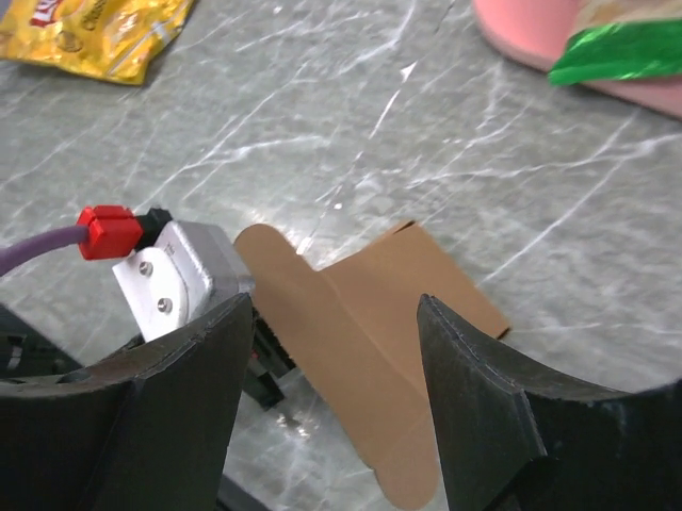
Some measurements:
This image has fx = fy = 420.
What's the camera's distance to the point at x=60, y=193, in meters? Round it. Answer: I'd say 0.46 m.
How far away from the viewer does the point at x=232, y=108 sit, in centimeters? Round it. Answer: It's about 45 cm away.
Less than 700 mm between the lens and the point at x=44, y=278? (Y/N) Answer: Y.
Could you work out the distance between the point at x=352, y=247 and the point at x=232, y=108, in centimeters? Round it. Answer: Roughly 21 cm.
